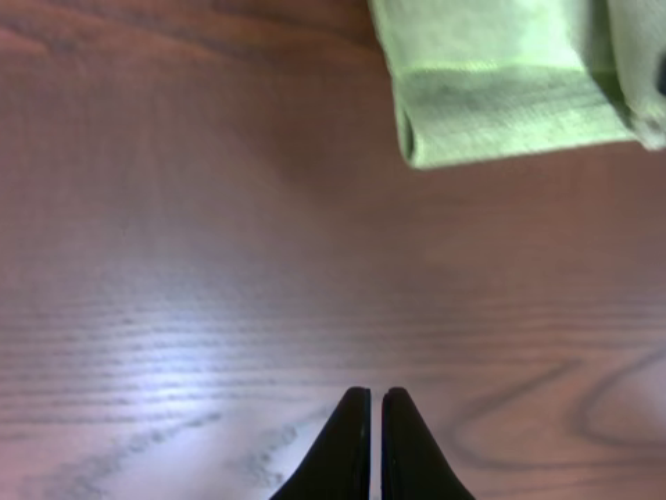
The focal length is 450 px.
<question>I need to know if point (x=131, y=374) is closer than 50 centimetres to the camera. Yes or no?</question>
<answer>yes</answer>
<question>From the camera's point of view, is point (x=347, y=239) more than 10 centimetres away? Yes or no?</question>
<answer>yes</answer>
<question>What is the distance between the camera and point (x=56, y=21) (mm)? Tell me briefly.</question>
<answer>Point (x=56, y=21) has a depth from the camera of 208 millimetres.</answer>
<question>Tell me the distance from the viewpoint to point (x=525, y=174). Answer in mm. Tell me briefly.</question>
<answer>Along the camera's viewing axis, point (x=525, y=174) is 253 millimetres out.</answer>
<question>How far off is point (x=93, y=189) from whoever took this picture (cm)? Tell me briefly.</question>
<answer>The estimated depth of point (x=93, y=189) from the camera is 22.0 centimetres.</answer>
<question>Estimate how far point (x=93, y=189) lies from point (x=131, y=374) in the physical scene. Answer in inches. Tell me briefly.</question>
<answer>The vector from point (x=131, y=374) to point (x=93, y=189) has a length of 3.6 inches.</answer>
